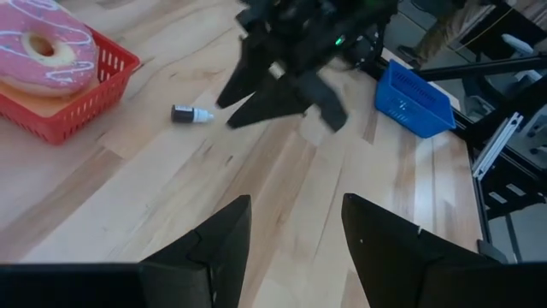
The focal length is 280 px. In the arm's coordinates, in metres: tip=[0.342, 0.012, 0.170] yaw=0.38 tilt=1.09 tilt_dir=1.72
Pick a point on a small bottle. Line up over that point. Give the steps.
Small bottle: pixel (185, 115)
Going straight down, the gripper lands at: (202, 302)
Error right in the image ~ -0.058 m
Error up in the image ~ 0.189 m
Image right, in the arm's axes = (cos(yaw), sin(yaw)) = (cos(0.38), sin(0.38)) = (0.929, 0.371)
Image up, in the arm's axes = (-sin(yaw), cos(yaw)) = (-0.371, 0.929)
Move = error right * image right + error up * image up = -0.058 * (0.929, 0.371) + 0.189 * (-0.371, 0.929) = (-0.124, 0.154) m
Target = tip + move = (0.342, 0.012) + (-0.124, 0.154) = (0.218, 0.166) m
Length of the move = sqrt((-0.124)**2 + 0.154**2) = 0.198 m
Already lined up (within 0.02 m)? 0.198 >= 0.02, so no
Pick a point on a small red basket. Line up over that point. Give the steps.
Small red basket: pixel (55, 127)
Going straight down, the gripper lands at: (202, 302)
Error right in the image ~ -0.153 m
Error up in the image ~ 0.112 m
Image right, in the arm's axes = (cos(yaw), sin(yaw)) = (cos(0.38), sin(0.38)) = (0.929, 0.371)
Image up, in the arm's axes = (-sin(yaw), cos(yaw)) = (-0.371, 0.929)
Move = error right * image right + error up * image up = -0.153 * (0.929, 0.371) + 0.112 * (-0.371, 0.929) = (-0.184, 0.047) m
Target = tip + move = (0.342, 0.012) + (-0.184, 0.047) = (0.158, 0.059) m
Length of the move = sqrt((-0.184)**2 + 0.047**2) = 0.190 m
Already lined up (within 0.02 m)? 0.190 >= 0.02, so no
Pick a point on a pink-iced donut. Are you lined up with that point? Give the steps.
Pink-iced donut: pixel (48, 48)
Going straight down, the gripper lands at: (202, 302)
Error right in the image ~ -0.178 m
Error up in the image ~ 0.165 m
Image right, in the arm's axes = (cos(yaw), sin(yaw)) = (cos(0.38), sin(0.38)) = (0.929, 0.371)
Image up, in the arm's axes = (-sin(yaw), cos(yaw)) = (-0.371, 0.929)
Move = error right * image right + error up * image up = -0.178 * (0.929, 0.371) + 0.165 * (-0.371, 0.929) = (-0.227, 0.087) m
Target = tip + move = (0.342, 0.012) + (-0.227, 0.087) = (0.115, 0.099) m
Length of the move = sqrt((-0.227)**2 + 0.087**2) = 0.243 m
Lined up (within 0.02 m)? 0.243 >= 0.02, so no
